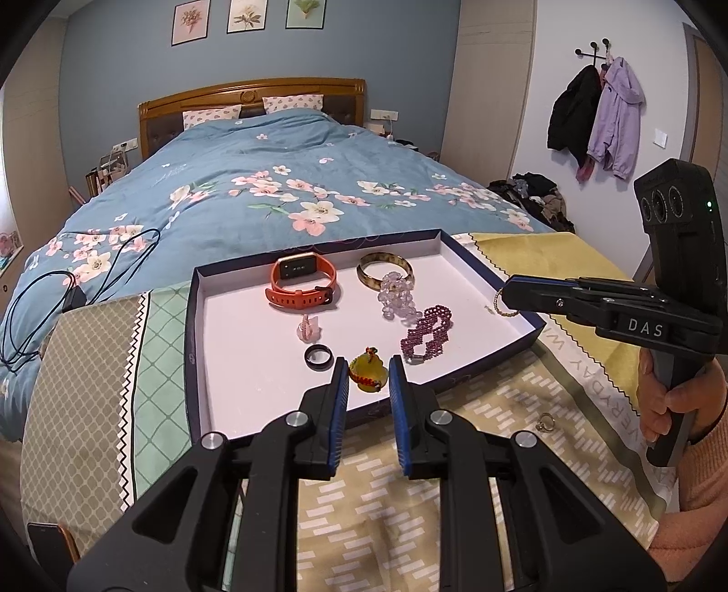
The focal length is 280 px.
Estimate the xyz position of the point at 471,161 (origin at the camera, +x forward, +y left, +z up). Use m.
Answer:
(2.123, -0.902, 1.139)

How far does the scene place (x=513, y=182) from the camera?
152.8 cm

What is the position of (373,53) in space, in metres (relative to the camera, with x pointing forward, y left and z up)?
(1.674, -0.051, 1.963)

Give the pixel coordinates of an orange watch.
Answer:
(302, 283)

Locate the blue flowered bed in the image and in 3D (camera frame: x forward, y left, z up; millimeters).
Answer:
(282, 191), at (620, 202, 243)

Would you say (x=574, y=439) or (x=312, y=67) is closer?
(x=574, y=439)

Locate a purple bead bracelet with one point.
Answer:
(427, 334)

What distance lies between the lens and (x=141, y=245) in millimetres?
525

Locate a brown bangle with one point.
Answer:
(385, 270)

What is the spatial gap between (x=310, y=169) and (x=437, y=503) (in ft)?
3.188

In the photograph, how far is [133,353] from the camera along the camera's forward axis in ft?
0.617

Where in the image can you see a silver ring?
[544, 422]

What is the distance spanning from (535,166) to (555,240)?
1551 millimetres

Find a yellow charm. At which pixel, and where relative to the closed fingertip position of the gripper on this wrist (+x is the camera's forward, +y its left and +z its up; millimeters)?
(367, 371), offset (-6, -1, -1)

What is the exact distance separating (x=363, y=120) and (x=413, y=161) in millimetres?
1279

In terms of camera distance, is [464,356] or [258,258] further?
[258,258]

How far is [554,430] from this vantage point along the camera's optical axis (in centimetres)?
17.2

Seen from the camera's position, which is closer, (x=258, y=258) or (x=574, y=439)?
(x=574, y=439)

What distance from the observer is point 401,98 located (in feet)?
6.617

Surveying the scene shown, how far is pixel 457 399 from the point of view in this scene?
19.9 cm

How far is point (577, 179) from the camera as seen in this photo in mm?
1267

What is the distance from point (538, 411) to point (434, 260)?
222 millimetres

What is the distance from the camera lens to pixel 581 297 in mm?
123
